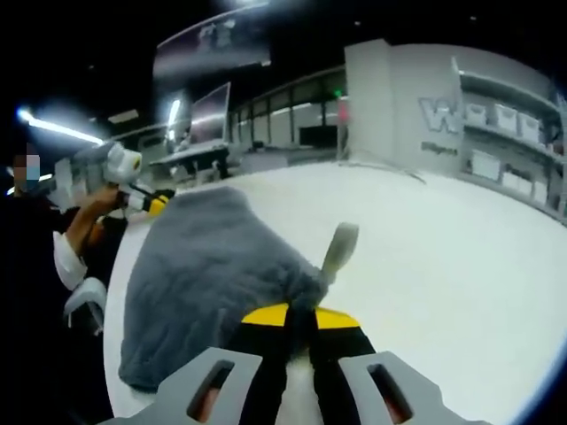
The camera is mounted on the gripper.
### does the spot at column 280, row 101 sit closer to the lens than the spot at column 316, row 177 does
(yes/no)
No

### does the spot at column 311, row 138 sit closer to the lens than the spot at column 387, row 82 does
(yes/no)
No

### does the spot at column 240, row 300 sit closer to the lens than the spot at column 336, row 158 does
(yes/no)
Yes

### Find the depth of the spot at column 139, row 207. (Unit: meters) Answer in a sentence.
Looking through the camera, the spot at column 139, row 207 is about 0.27 m away.

